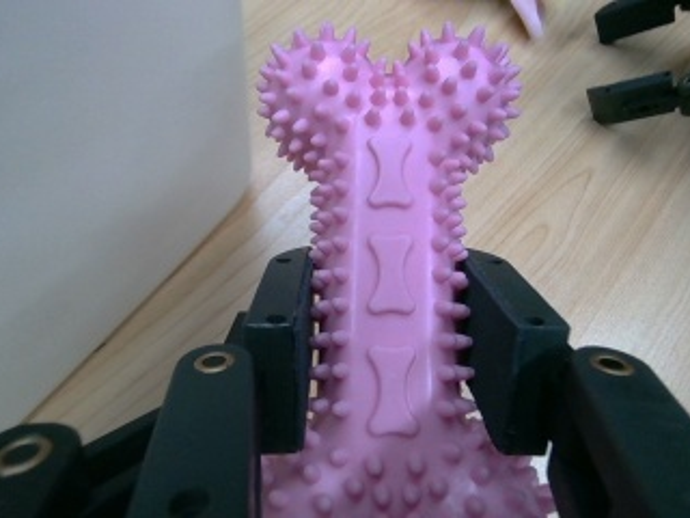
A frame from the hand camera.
the spot at pixel 404,46 depth value ... 284 millimeters
the spot at pixel 352,348 depth value ... 82 millimeters
farther target (the spot at pixel 635,182, the spot at pixel 74,266) ... The spot at pixel 635,182
the spot at pixel 152,268 range from camera ... 178 millimeters
true distance the spot at pixel 100,108 to the spot at pixel 635,182 ... 266 millimeters
